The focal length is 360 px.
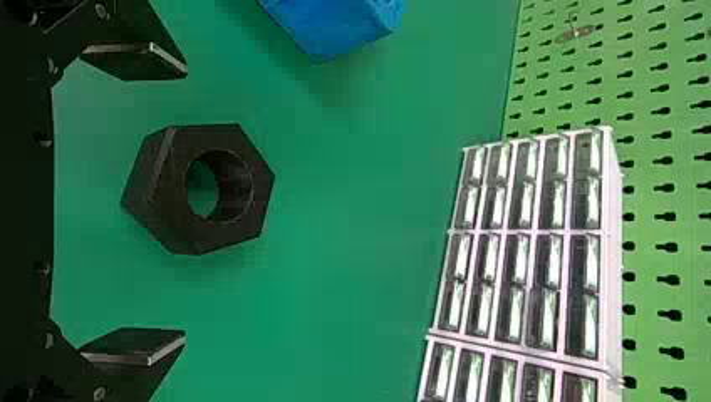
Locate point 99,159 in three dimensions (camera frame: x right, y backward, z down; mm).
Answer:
(-172, -240, -30)

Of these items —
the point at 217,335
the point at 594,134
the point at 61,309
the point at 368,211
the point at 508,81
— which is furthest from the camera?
the point at 508,81

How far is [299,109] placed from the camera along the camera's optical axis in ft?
1.219

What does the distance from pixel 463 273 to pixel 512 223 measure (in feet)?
0.342

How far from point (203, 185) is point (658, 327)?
0.609 metres

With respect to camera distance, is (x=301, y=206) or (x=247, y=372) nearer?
(x=247, y=372)

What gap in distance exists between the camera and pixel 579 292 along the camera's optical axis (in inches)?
17.44

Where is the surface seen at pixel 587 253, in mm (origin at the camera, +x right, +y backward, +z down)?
(291, -453, 62)

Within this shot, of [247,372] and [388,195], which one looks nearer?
[247,372]

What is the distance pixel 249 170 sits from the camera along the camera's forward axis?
0.879ft

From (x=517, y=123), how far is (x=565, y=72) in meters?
0.144

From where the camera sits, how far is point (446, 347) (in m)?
0.511

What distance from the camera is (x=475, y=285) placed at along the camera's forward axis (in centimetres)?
52.7

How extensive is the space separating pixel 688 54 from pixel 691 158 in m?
0.213

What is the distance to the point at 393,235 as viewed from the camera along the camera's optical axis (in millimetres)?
487

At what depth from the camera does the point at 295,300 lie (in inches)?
14.23

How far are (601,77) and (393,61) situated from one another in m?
0.490

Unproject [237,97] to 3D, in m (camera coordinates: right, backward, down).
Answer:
(-0.106, -0.319, -0.094)

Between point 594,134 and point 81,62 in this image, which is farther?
point 594,134

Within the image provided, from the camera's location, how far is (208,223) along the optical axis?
24.3 centimetres

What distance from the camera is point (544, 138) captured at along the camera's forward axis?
1.846ft

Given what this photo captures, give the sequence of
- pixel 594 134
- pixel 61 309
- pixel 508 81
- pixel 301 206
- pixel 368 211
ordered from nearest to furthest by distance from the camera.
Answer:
pixel 61 309
pixel 301 206
pixel 368 211
pixel 594 134
pixel 508 81

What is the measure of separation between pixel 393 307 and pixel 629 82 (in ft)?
2.036
